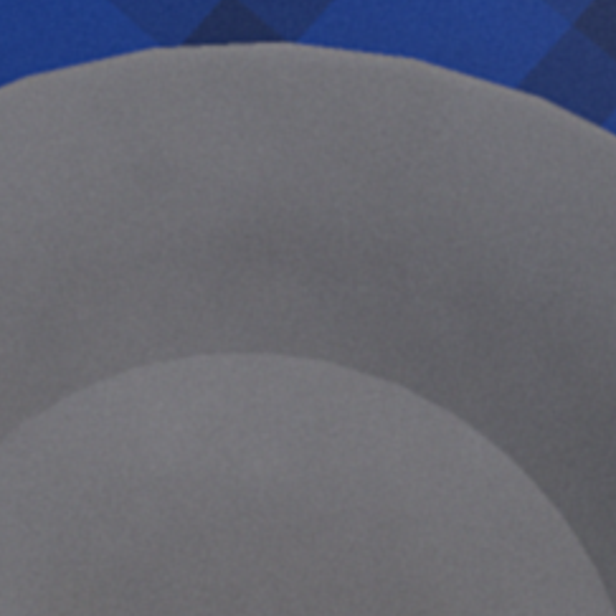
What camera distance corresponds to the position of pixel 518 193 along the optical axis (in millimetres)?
150

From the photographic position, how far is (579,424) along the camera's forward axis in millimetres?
162

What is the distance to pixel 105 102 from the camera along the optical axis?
0.144 m

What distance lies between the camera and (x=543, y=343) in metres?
0.159

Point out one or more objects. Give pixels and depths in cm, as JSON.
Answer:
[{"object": "plate", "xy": [244, 546], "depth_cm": 16.5}]

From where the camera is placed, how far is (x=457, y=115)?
0.479ft
